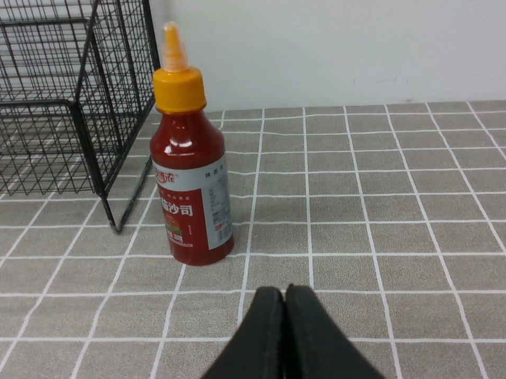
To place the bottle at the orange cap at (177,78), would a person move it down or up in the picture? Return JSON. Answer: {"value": "up"}
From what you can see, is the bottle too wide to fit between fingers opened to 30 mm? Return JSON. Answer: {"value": true}
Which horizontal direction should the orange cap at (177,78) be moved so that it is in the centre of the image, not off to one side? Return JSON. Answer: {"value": "right"}
